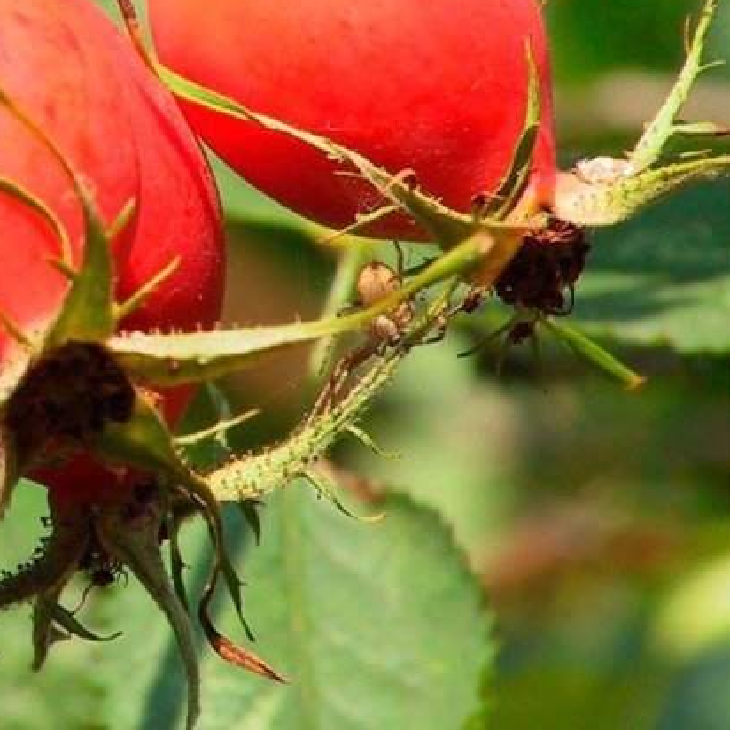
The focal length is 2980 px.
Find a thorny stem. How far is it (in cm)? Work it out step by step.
Pixel: (312, 431)
Edges: (220, 502), (450, 303)
Span in pixels = √((450 − 220)² + (502 − 303)²) = 304 px
Physical span ≈ 1.4 cm
Distance from the camera = focal length × physical span / span in pixels = 2980 × 1.4 / 304 = 13.7 cm
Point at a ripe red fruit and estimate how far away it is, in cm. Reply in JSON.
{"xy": [149, 256], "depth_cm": 13.0}
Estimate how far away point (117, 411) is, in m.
0.130
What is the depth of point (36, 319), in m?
0.128
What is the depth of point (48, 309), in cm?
12.8
